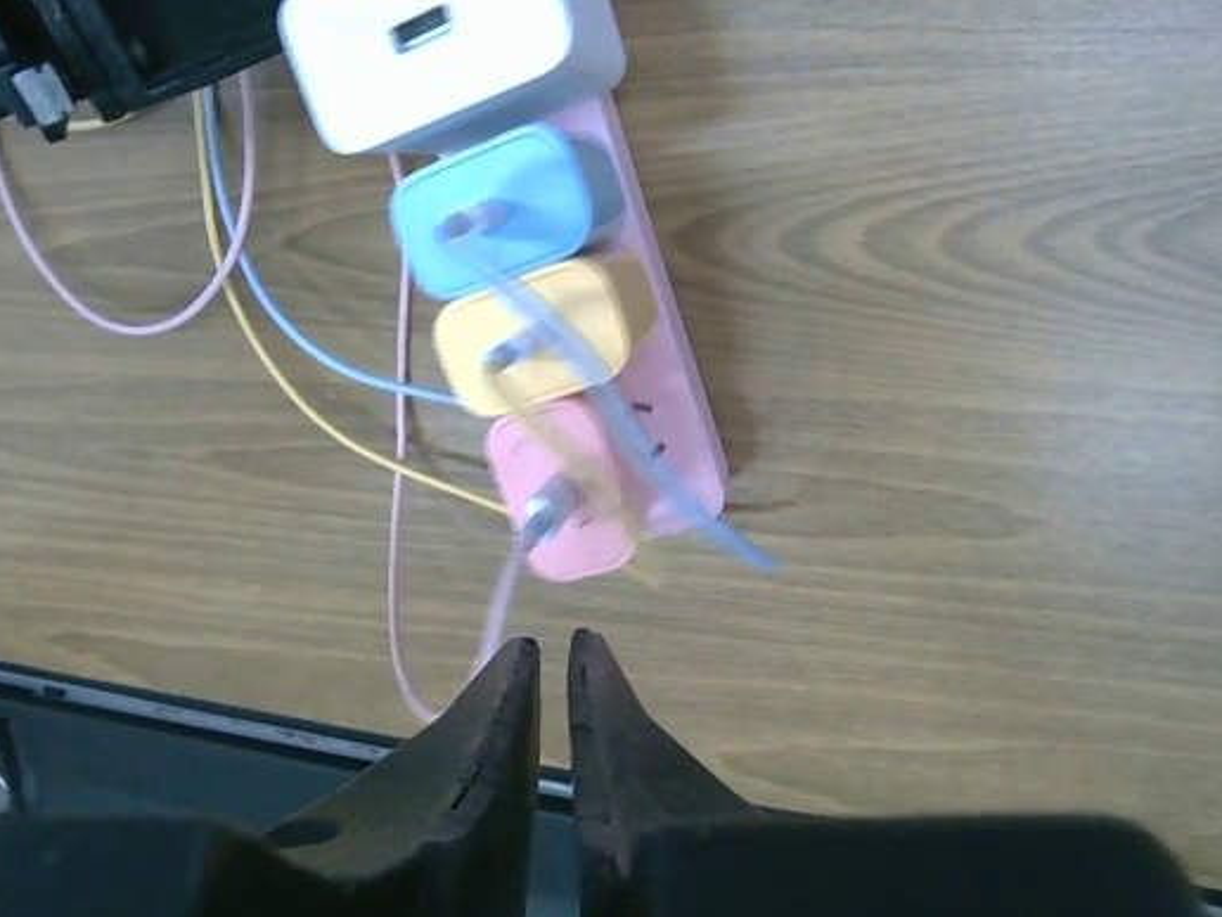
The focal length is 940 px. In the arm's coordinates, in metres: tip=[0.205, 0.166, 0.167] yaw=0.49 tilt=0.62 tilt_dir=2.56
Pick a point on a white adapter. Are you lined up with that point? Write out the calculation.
White adapter: pixel (422, 55)
Going straight down, the gripper lands at: (709, 466)
Error right in the picture ≈ -0.044 m
Error up in the picture ≈ 0.095 m
Picture right, in the arm's axes = (cos(yaw), sin(yaw)) = (cos(0.49), sin(0.49)) = (0.882, 0.471)
Picture up, in the arm's axes = (-sin(yaw), cos(yaw)) = (-0.471, 0.882)
Move = error right · picture right + error up · picture up = -0.044 · (0.882, 0.471) + 0.095 · (-0.471, 0.882) = (-0.084, 0.063) m
New position = tip + move = (0.205, 0.166) + (-0.084, 0.063) = (0.121, 0.229) m
Length of the move = √((-0.084)² + 0.063²) = 0.105 m
Lined up (within 0.02 m)? 0.105 ≥ 0.02, so no
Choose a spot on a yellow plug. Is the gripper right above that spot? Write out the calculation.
Yellow plug: pixel (590, 292)
Going straight down, the gripper lands at: (709, 466)
Error right in the picture ≈ -0.017 m
Error up in the picture ≈ 0.050 m
Picture right, in the arm's axes = (cos(yaw), sin(yaw)) = (cos(0.49), sin(0.49)) = (0.882, 0.471)
Picture up, in the arm's axes = (-sin(yaw), cos(yaw)) = (-0.471, 0.882)
Move = error right · picture right + error up · picture up = -0.017 · (0.882, 0.471) + 0.050 · (-0.471, 0.882) = (-0.039, 0.036) m
New position = tip + move = (0.205, 0.166) + (-0.039, 0.036) = (0.166, 0.202) m
Length of the move = √((-0.039)² + 0.036²) = 0.053 m
Lined up (within 0.02 m)? 0.053 ≥ 0.02, so no
